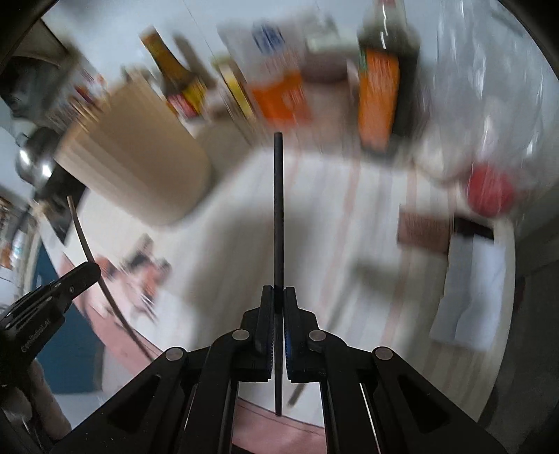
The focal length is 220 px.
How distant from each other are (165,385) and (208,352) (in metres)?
0.02

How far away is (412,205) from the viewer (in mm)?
236

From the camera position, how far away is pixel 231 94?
0.24m

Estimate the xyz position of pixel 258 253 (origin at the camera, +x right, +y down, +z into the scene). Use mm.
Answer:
(-25, 19, 264)

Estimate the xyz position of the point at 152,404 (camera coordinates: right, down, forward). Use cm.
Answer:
(-3.5, 4.7, 4.0)

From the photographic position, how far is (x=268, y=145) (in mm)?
318

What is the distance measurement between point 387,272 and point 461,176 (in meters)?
0.18

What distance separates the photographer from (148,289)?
0.939ft

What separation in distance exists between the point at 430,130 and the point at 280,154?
0.617 ft

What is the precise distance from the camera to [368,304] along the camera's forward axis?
21.3 cm

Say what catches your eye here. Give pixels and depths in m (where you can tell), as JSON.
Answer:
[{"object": "black chopstick", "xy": [278, 210]}, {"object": "cat mat", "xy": [140, 276], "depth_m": 0.299}]

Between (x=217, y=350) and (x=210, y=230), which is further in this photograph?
(x=210, y=230)

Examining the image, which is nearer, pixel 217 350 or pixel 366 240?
pixel 217 350

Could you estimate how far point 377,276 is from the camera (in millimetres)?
220

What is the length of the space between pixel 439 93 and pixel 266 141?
252 mm

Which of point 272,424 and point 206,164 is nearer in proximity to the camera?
point 272,424

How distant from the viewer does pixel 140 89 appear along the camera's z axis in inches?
6.02

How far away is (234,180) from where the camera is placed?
0.31 m
